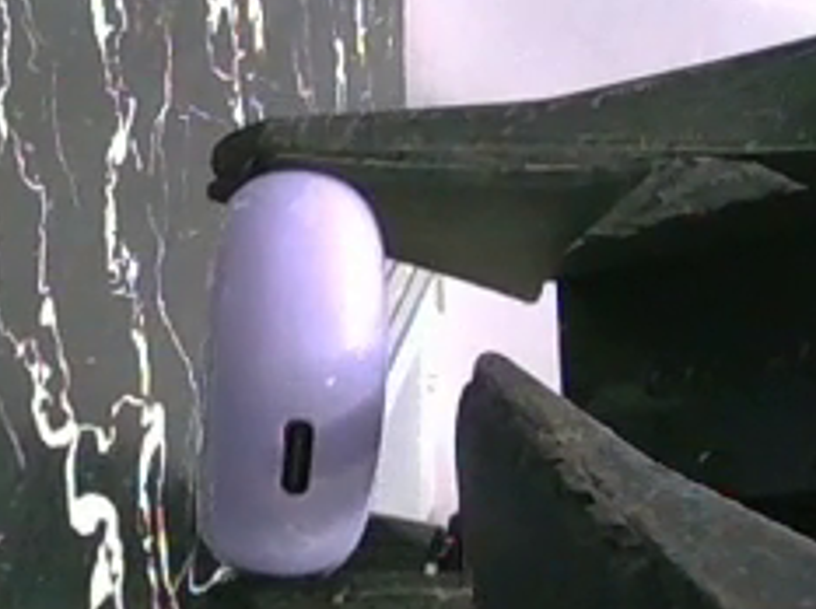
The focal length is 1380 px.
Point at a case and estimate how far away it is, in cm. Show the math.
Location: (295, 365)
Edge pixels: (283, 577), (310, 171)
Size in pixels = √((310 − 283)² + (577 − 171)²) = 407 px
True size ≈ 4.6 cm
Depth = focal length × true size ÷ size in pixels = 1380 × 4.6 ÷ 407 = 15.6 cm
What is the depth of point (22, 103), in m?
0.330
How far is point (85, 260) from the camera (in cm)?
37.2
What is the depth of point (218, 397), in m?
0.151
